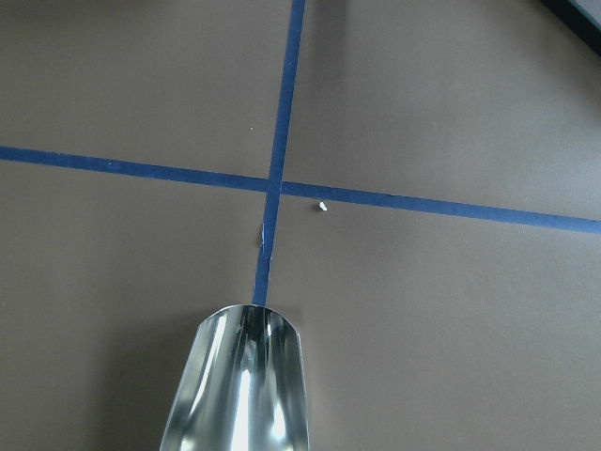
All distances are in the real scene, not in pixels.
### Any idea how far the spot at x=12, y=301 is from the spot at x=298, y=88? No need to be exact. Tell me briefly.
approx 0.26 meters

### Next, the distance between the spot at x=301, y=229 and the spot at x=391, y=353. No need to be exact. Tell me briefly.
Just about 0.11 meters.

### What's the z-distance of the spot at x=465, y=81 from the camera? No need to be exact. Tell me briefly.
0.34 meters from the camera.

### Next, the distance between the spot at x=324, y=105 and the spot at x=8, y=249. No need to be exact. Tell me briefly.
Looks like 0.26 meters.

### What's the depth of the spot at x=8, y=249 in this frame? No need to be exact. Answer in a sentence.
I'd estimate 0.32 meters.

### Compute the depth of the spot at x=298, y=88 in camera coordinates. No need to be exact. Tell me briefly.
About 0.33 meters.

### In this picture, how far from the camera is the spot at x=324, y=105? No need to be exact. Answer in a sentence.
The camera is 0.33 meters from the spot at x=324, y=105.

